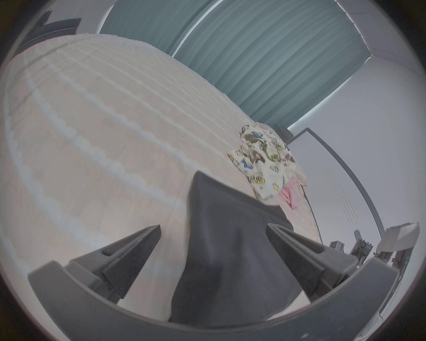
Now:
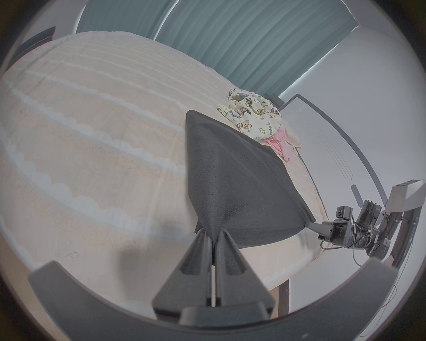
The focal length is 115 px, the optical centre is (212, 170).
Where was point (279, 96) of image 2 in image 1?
[288, 128]
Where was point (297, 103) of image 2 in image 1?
[307, 137]
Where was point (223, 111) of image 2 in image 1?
[235, 160]
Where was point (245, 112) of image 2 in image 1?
[259, 161]
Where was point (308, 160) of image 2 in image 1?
[313, 200]
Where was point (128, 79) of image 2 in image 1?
[123, 112]
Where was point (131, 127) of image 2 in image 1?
[111, 211]
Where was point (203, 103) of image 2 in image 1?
[212, 150]
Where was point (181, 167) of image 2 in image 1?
[175, 269]
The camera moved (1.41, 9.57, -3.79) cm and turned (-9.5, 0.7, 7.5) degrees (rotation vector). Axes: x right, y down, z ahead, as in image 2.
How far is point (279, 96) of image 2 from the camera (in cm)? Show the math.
Match in image 1: (288, 128)
Lens distortion: too large to triangulate
Depth ≈ 134.7 cm
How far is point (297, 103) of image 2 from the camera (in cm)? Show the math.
Match in image 1: (307, 137)
Lens distortion: too large to triangulate
Depth ≈ 100.7 cm
